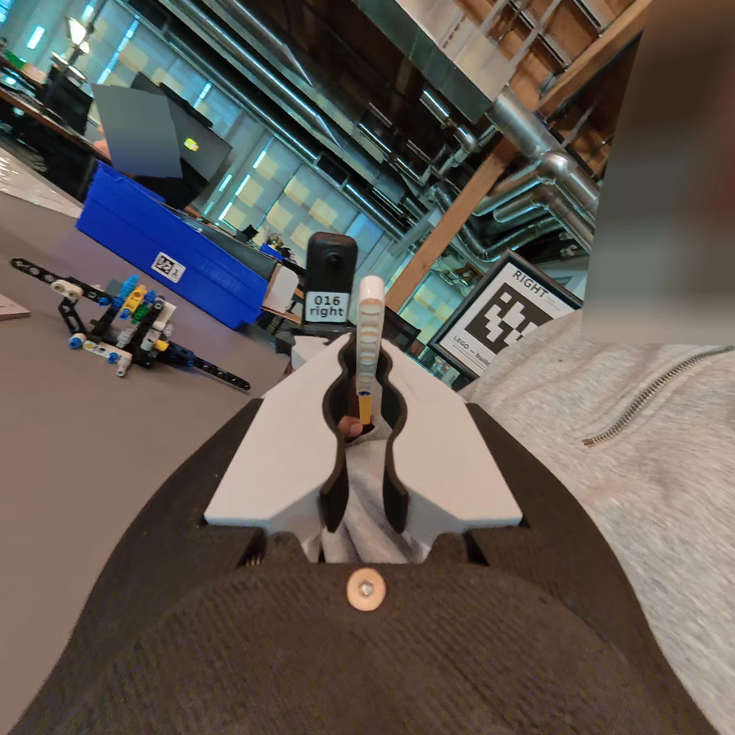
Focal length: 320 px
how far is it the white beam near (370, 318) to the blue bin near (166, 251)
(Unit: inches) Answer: Approximately 21.2 in
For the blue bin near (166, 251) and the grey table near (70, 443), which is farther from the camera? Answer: The blue bin
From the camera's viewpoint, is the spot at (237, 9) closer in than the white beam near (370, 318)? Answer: No
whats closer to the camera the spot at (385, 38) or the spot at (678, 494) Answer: The spot at (678, 494)
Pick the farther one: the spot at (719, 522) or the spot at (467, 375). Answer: The spot at (467, 375)
